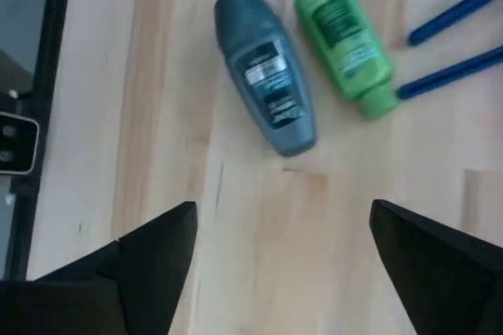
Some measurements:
What lateral offset do the fingertips have to make up to be aligned with the bright green tube?
4.3 centimeters to the right
What lateral offset do the fingertips have to make up to be aligned with the grey oval bottle?
0.8 centimeters to the left
I'm the arm. In my wrist camera, how far is the grey oval bottle above or below where I'm pointing?
4.2 centimeters up
How far does the camera sit from the bright green tube?
19.2 centimeters
tcp to the grey oval bottle along the approach axis, how far
10.0 centimeters
